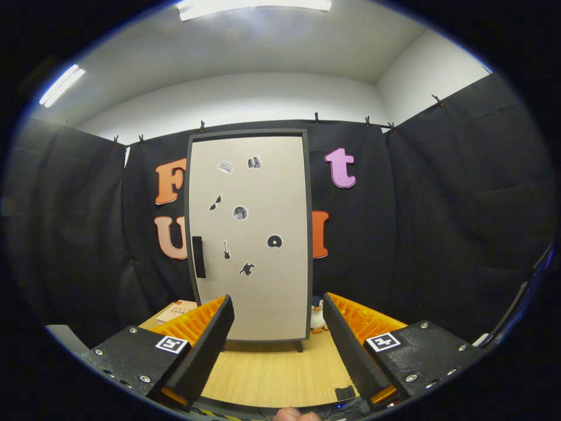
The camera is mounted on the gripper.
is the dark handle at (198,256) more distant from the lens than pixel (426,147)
No.
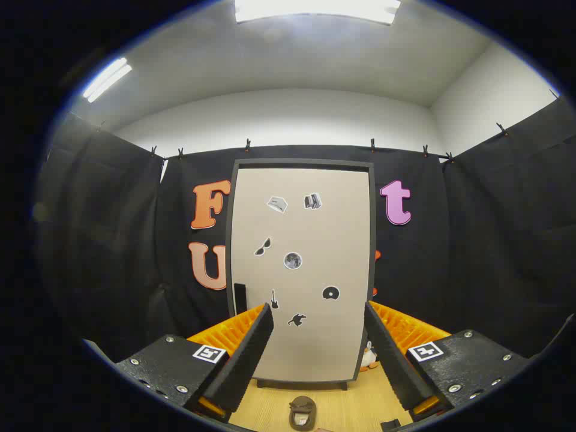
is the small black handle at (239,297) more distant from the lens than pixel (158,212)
No.
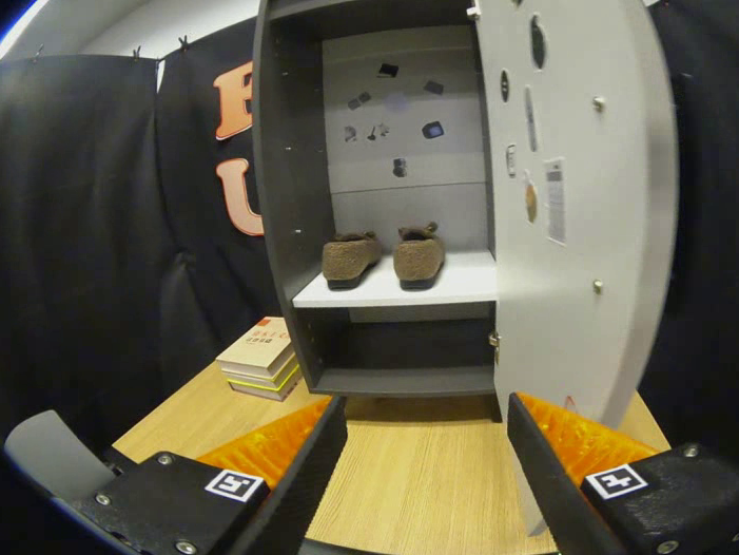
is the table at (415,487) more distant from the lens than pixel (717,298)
No.
